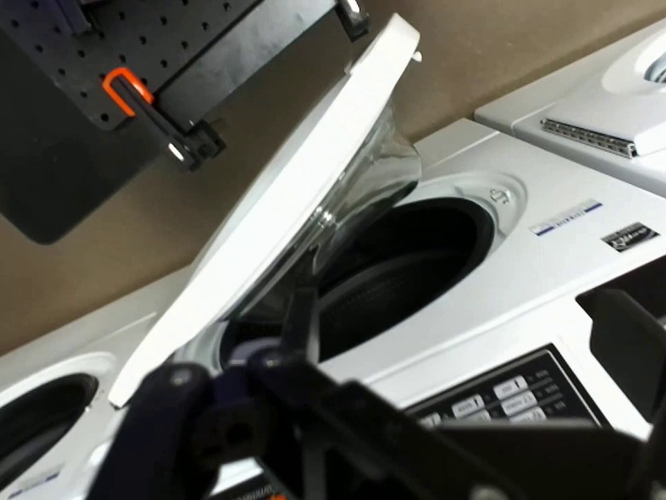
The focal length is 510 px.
How much farther into the scene does the spot at pixel column 134, row 163 lie than the spot at pixel column 170, row 451? Reply in plain English. It's 400 millimeters farther away.
How much farther into the scene does the spot at pixel column 62, row 367 lie than the spot at pixel column 101, row 381? Reply in plain English. It's 157 millimeters farther away.
How much farther into the scene does the spot at pixel column 402, row 198 lie than the spot at pixel column 574, row 373? Reply in plain English. It's 461 millimeters farther away.
